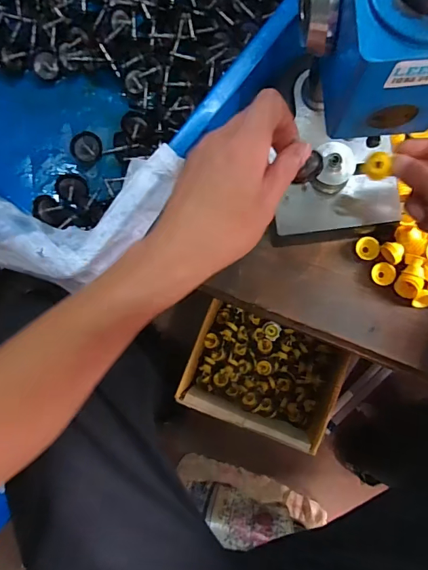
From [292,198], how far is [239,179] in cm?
17.4

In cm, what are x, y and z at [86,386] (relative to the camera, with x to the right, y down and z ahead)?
(-9.5, 7.6, 30.6)

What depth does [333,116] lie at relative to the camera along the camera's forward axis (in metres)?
0.26

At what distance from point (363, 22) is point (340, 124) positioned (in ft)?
0.22

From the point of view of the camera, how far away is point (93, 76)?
482mm

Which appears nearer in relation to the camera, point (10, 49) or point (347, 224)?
point (347, 224)

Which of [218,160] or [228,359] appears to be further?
[228,359]

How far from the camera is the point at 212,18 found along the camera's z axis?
463 millimetres

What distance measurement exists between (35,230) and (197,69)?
0.25 meters

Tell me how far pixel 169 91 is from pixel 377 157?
0.770 ft

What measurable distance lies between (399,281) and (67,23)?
18.00 inches

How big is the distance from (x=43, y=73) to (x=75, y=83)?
0.04 metres

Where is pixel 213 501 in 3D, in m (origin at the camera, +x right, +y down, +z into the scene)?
(-0.001, 0.308, 0.574)

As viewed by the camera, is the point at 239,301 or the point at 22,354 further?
the point at 239,301

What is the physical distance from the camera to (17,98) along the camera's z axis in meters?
0.49

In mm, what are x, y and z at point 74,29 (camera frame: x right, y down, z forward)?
(-153, -280, 470)

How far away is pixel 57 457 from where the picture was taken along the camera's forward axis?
355mm

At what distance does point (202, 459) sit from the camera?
79.7cm

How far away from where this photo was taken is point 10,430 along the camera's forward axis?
292 mm

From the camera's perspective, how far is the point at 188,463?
29.70 inches

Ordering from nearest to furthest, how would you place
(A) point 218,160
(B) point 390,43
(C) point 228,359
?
1. (B) point 390,43
2. (A) point 218,160
3. (C) point 228,359

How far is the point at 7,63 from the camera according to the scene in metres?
0.47

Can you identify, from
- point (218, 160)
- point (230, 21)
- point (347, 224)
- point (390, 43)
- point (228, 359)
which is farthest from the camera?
point (228, 359)
